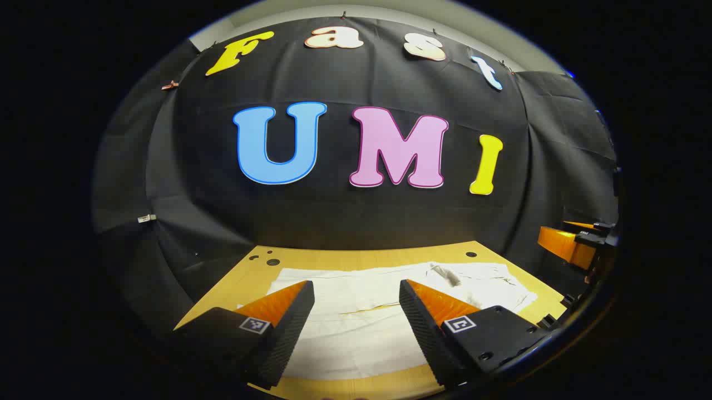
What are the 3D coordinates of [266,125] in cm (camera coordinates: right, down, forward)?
(-30.3, -30.0, 49.3)

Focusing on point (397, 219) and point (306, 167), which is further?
point (397, 219)

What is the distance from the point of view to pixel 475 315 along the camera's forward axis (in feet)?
0.211

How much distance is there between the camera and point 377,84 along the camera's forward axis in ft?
1.552

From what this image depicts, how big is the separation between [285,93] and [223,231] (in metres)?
0.715

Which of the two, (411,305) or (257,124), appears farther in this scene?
(257,124)

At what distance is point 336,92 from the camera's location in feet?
1.567

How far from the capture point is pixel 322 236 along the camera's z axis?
715 mm

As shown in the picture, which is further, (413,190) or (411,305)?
(413,190)

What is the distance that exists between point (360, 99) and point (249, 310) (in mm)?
630

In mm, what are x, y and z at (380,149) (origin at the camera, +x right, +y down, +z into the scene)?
(82, -205, 558)

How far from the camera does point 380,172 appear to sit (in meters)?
0.593

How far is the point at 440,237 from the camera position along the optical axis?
73.7cm

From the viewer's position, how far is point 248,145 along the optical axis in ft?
1.665

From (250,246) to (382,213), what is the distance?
0.641 metres

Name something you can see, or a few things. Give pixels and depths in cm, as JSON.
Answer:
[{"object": "black cloth wall", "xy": [356, 211], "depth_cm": 65.5}, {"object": "wooden table", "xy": [344, 260], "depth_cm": 68.5}]

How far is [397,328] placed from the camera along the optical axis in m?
0.315

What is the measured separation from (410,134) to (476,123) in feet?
1.060
